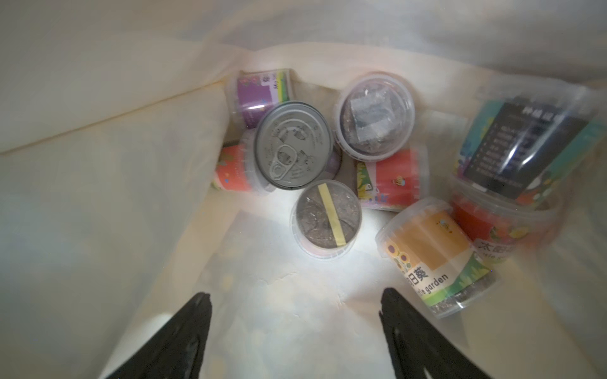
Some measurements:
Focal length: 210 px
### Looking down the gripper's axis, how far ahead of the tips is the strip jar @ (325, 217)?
9.1 centimetres

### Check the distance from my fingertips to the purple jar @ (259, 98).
18.7 centimetres

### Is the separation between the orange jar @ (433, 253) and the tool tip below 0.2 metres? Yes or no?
yes

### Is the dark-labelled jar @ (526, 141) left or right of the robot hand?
right

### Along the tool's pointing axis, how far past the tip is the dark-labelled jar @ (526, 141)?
6.1 centimetres

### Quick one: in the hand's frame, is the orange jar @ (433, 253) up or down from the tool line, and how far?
down 2.6 centimetres

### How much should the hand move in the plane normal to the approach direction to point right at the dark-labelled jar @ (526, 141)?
right 13.4 centimetres, up 5.3 centimetres

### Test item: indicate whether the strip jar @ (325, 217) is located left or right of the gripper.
right

